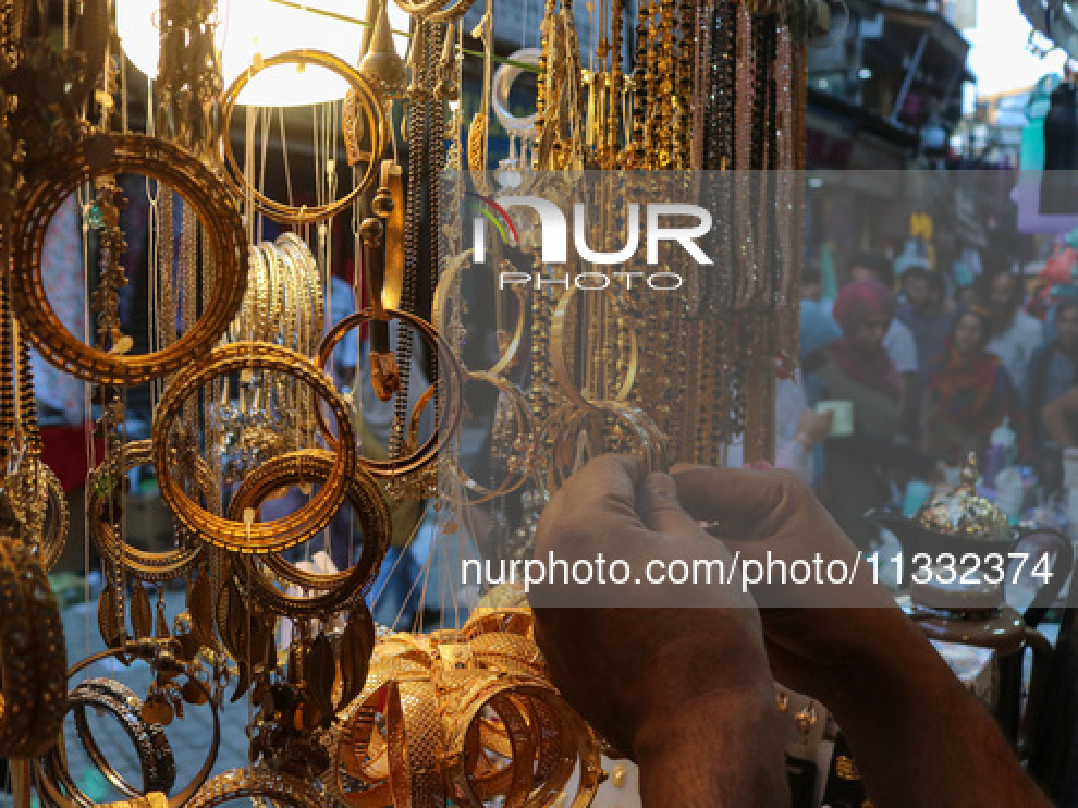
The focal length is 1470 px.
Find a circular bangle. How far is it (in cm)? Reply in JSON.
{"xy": [181, 184], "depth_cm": 43.5}
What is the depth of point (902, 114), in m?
0.562
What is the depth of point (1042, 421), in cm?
50.8
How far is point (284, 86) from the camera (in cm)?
64.5
